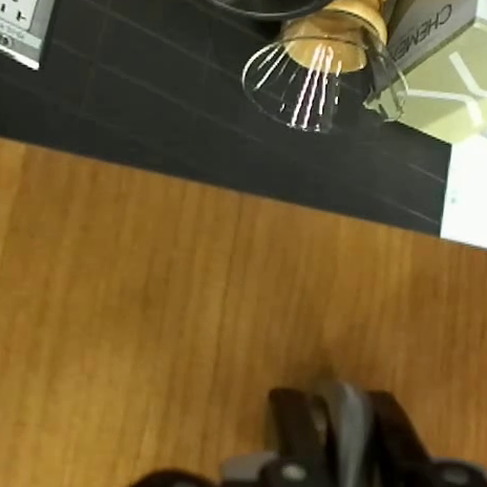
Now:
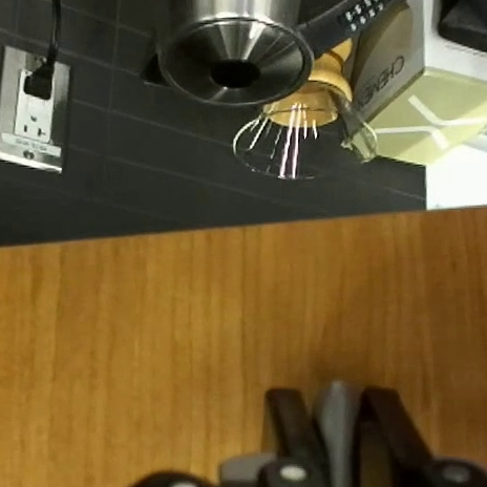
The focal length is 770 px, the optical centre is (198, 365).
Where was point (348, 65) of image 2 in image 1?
[389, 6]
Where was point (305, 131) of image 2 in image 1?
[326, 78]
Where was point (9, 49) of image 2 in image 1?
out of view
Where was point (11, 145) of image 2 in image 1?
out of view
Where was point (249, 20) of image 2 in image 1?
out of view
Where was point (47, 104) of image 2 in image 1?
out of view
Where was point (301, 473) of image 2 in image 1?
on the gripper
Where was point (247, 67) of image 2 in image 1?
out of view
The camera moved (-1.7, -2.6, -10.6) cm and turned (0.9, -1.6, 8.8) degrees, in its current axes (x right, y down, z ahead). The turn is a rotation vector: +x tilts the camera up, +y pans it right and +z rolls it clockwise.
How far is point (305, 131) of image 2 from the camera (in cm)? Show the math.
In image 1: (326, 78)
Lens distortion: small
Corrected for the turn = (326, 78) rotated by (-0.9, 1.6, -8.8) degrees = (303, 73)
Disparity in y = 73 - 131 = -58 px
Pixels from centre = 73 - 365 = -292 px
Depth = (focal length · move down - pixels from centre · move ahead) / disparity = (770 · (-2.6) - (-292) · (-10.6)) / (-58) = (-2002 - 3095.2) / (-58) = -5097.2 / (-58) = 87.9 cm
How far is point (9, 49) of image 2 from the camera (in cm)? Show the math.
In image 1: out of view, so can't triangulate
Estimated depth ≈ 73.5 cm
